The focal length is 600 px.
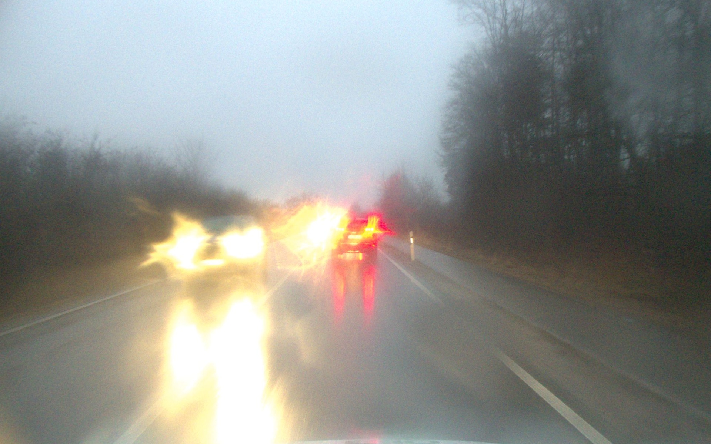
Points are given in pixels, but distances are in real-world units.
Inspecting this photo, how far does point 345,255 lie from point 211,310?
7.41m

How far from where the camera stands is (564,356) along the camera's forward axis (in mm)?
7370

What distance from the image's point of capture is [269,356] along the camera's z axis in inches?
262

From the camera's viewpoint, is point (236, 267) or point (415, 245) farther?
point (415, 245)

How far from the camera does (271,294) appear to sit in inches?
475

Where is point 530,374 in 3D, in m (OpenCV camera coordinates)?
(1.74, 1.54, 6.15)

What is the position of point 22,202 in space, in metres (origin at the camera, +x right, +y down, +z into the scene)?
(-9.60, -0.42, 16.91)

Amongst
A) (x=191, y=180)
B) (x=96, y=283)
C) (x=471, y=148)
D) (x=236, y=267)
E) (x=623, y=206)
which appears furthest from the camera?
(x=191, y=180)

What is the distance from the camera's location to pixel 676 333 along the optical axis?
30.5ft

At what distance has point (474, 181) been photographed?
31.9 meters

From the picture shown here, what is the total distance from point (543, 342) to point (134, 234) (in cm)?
2180

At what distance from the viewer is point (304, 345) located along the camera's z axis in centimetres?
723

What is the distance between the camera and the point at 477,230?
5742 centimetres

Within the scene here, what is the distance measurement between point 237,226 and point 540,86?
34.7 ft

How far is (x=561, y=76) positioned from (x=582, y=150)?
4.14m

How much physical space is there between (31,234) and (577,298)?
47.9 feet

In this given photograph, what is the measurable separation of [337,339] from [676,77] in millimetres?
12570

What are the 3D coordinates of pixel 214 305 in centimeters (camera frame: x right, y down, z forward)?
(-374, 212, 1524)

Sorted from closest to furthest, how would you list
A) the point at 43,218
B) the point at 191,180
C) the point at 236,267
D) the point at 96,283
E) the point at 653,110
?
the point at 236,267, the point at 653,110, the point at 43,218, the point at 96,283, the point at 191,180

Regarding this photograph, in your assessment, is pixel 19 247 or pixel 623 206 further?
pixel 623 206

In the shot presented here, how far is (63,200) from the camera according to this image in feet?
64.3

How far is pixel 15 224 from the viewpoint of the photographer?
1641 centimetres

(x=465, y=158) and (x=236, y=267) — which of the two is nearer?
(x=236, y=267)
